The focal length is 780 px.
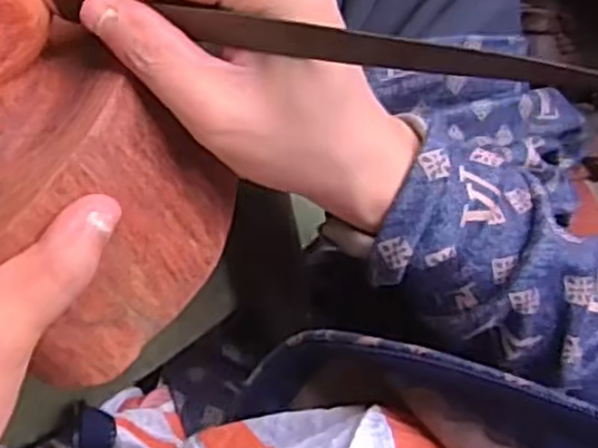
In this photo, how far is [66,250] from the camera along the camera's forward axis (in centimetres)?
24.1

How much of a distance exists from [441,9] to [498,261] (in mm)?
175

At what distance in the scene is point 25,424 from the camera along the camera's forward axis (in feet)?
1.290

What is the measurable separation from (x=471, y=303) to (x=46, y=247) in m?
0.158

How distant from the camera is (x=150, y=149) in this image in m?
0.263

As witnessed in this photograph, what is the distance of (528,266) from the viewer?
0.290 metres

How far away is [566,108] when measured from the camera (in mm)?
471

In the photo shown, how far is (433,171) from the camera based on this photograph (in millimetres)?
273

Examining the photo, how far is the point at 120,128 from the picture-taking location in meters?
0.252

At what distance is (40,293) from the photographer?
0.241 metres

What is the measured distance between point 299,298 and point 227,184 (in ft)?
0.330

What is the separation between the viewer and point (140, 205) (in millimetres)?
265

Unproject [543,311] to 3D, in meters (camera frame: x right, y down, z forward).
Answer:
(0.090, 0.031, 0.304)

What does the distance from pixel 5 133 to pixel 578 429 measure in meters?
0.192

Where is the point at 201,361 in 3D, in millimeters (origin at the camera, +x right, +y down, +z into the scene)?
(-52, 70, 416)

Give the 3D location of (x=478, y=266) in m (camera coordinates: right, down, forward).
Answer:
(0.064, 0.014, 0.292)
